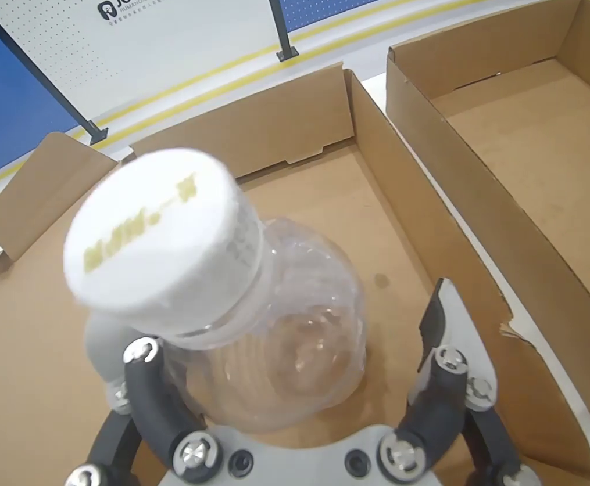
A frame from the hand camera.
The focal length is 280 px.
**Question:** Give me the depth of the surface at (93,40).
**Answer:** It's about 65.6 inches away.

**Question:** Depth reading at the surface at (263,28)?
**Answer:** About 74.4 inches from the camera.

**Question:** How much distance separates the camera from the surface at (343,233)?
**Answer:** I'd say 9.5 inches.

